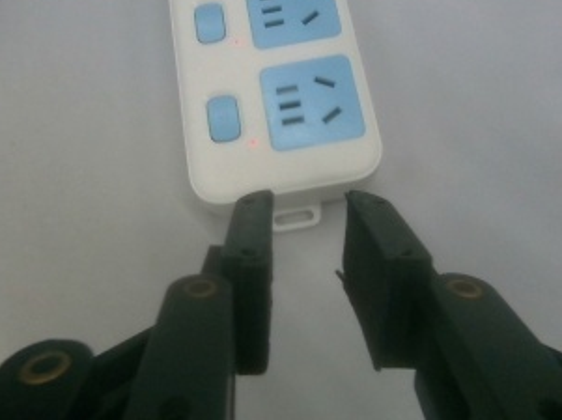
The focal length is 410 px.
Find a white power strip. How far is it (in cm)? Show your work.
Position in the image: (281, 131)
Edges: (182, 105), (366, 86)
Span in the image = sqrt((366 - 182)^2 + (105 - 86)^2) = 185 px
Actual span: about 7.0 cm
Depth = focal length * actual span / span in the image = 410 * 7.0 / 185 = 15.5 cm
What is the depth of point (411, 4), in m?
0.190
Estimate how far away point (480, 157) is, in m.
0.170
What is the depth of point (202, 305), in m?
0.067
